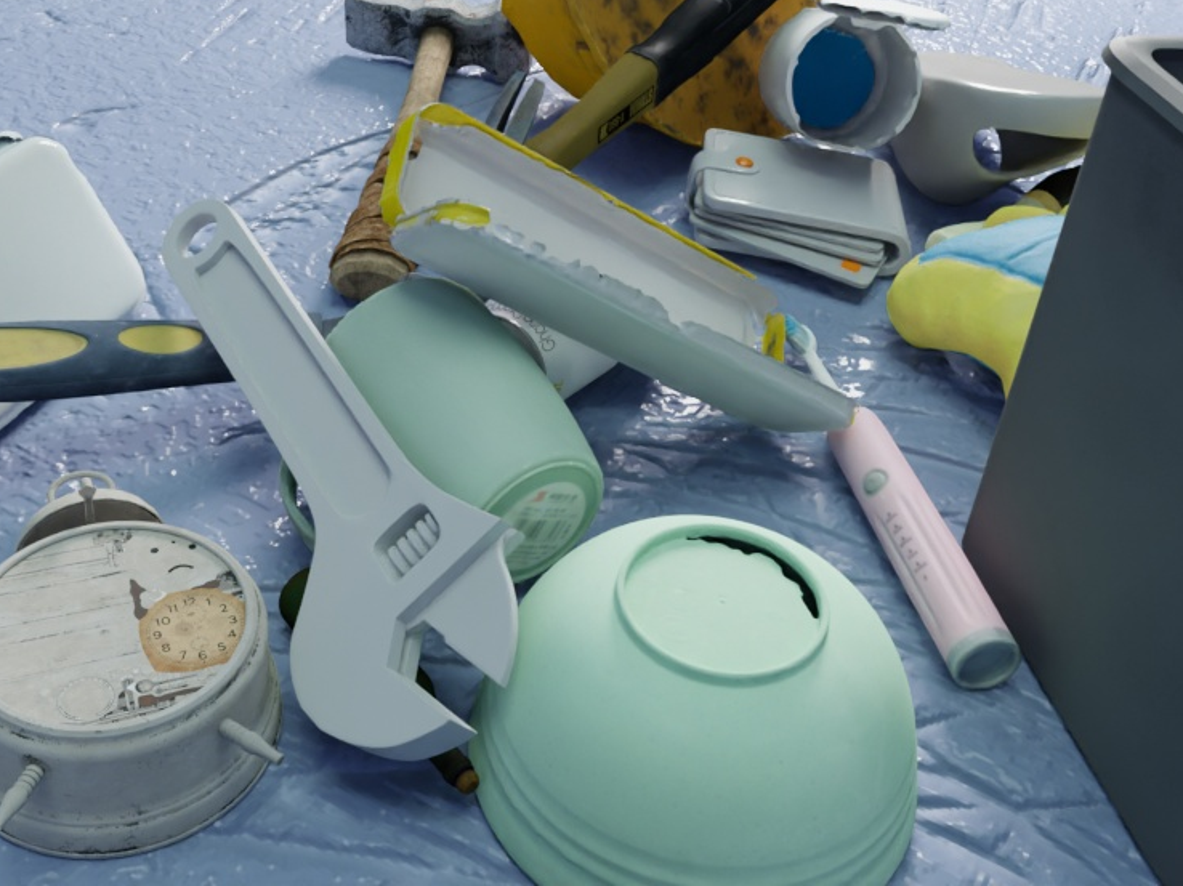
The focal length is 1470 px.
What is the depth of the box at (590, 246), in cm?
60.5
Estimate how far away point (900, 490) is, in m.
0.601
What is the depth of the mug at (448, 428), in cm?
55.6
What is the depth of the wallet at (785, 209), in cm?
78.8
